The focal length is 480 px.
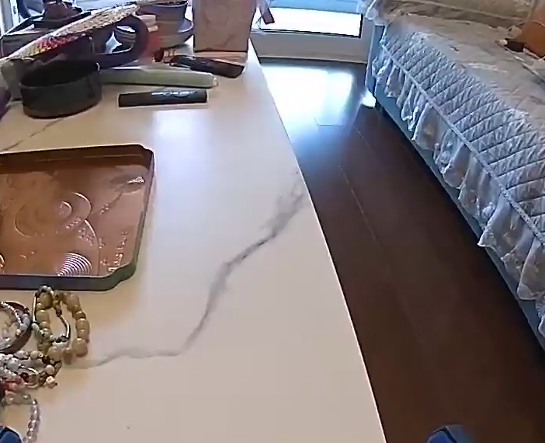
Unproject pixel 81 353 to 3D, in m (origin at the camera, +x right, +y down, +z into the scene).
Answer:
(-0.157, 0.107, 0.361)

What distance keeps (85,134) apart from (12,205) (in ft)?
0.64

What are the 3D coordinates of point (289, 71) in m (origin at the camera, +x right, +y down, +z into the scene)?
(0.088, -0.711, 2.198)

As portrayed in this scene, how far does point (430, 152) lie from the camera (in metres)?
1.39

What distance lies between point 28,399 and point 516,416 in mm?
857

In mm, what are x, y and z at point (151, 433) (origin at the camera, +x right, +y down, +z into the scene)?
(-86, 152, 313)

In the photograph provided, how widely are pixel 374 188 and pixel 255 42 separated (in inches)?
53.20

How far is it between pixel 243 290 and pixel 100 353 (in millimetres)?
145

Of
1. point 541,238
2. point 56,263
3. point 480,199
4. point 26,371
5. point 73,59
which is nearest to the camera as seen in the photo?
point 26,371

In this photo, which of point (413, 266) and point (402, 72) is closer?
point (413, 266)

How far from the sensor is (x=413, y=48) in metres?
1.45

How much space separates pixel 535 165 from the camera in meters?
0.90

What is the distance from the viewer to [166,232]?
0.50m

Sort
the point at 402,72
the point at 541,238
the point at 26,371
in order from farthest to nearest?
the point at 402,72, the point at 541,238, the point at 26,371

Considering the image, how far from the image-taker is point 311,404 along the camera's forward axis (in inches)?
13.71

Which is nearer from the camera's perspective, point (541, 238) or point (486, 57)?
point (541, 238)

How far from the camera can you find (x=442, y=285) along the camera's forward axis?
1.07 m

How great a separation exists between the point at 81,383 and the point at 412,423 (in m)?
0.64

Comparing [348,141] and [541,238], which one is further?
[348,141]

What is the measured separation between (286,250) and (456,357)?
1.958 ft

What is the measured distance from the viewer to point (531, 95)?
1081mm

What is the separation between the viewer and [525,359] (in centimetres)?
90.7

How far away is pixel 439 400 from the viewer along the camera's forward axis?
81.5cm
